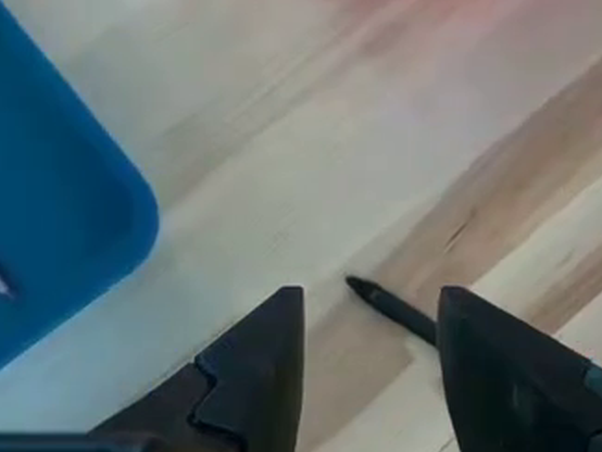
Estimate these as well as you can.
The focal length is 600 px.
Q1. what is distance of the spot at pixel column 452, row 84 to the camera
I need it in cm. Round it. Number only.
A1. 26

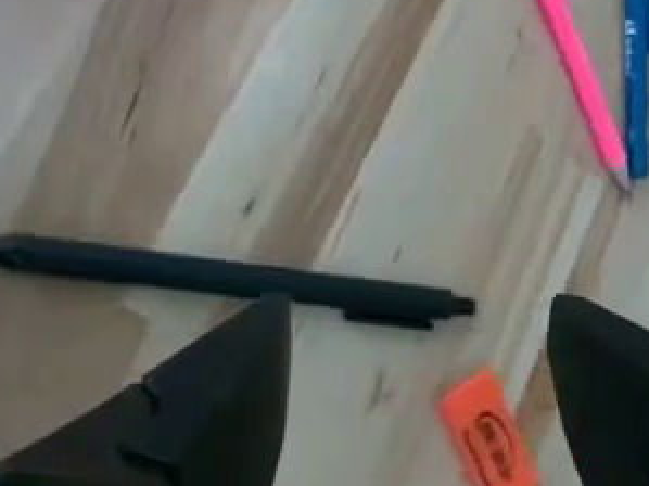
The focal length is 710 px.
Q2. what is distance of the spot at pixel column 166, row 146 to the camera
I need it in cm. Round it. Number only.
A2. 20

